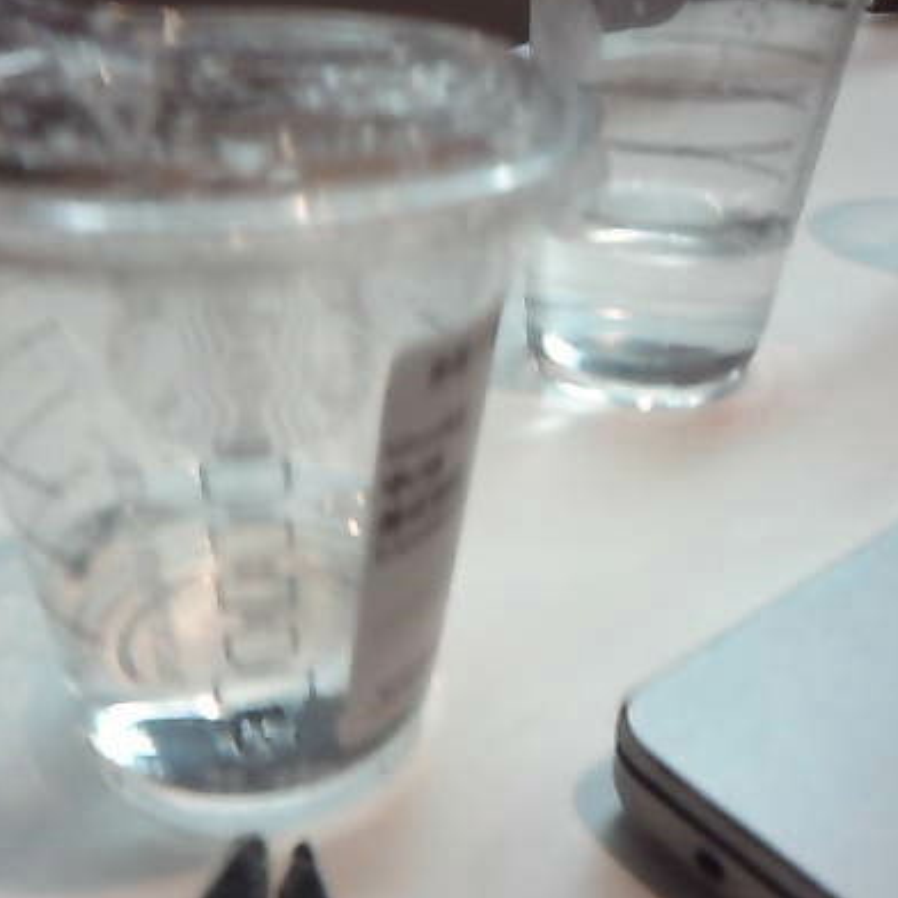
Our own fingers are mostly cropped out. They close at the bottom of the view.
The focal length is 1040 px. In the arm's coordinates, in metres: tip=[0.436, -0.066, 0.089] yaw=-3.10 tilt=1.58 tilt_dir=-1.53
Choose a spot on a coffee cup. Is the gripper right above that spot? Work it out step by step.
Coffee cup: pixel (195, 397)
Spot straight below the gripper: below the image
Gap right in the image ~ -0.010 m
Gap up in the image ~ 0.043 m
Image right, in the arm's axes = (cos(yaw), sin(yaw)) = (cos(-3.10), sin(-3.10)) = (-0.999, -0.042)
Image up, in the arm's axes = (-sin(yaw), cos(yaw)) = (0.042, -0.999)
Move = gap right * image right + gap up * image up = -0.010 * (-0.999, -0.042) + 0.043 * (0.042, -0.999) = (0.012, -0.043) m
Goal = tip + move = (0.436, -0.066) + (0.012, -0.043) = (0.448, -0.109) m
Distance to move = sqrt(0.012**2 + (-0.043)**2) = 0.045 m
Lined up (within 0.02 m)? 0.045 >= 0.02, so no
